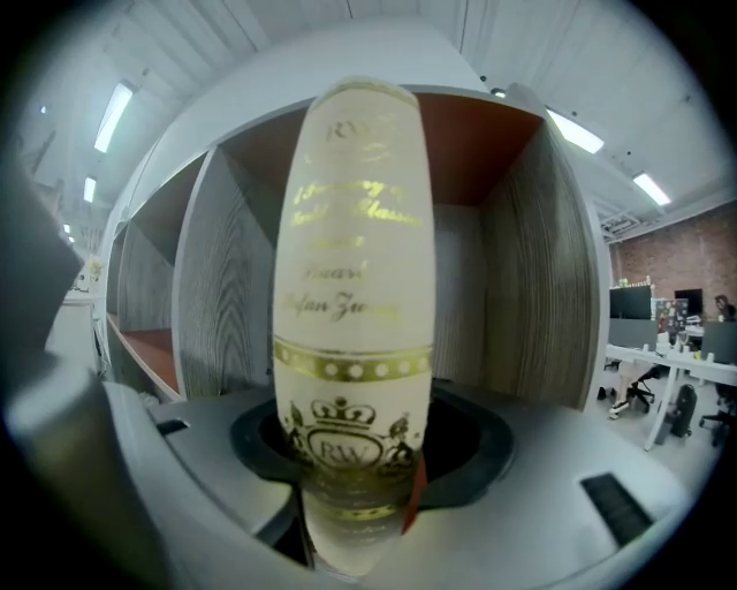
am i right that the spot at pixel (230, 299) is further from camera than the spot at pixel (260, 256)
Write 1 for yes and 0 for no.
0
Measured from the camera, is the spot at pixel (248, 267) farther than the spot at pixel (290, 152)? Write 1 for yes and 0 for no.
1
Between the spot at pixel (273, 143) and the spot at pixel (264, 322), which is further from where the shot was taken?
the spot at pixel (264, 322)
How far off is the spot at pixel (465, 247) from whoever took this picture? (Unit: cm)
17.7 centimetres
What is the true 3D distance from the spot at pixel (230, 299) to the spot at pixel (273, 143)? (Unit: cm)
14.2 centimetres
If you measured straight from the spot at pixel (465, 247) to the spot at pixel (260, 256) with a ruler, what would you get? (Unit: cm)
22.7 centimetres
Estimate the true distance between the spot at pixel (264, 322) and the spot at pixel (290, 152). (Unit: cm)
17.4 centimetres
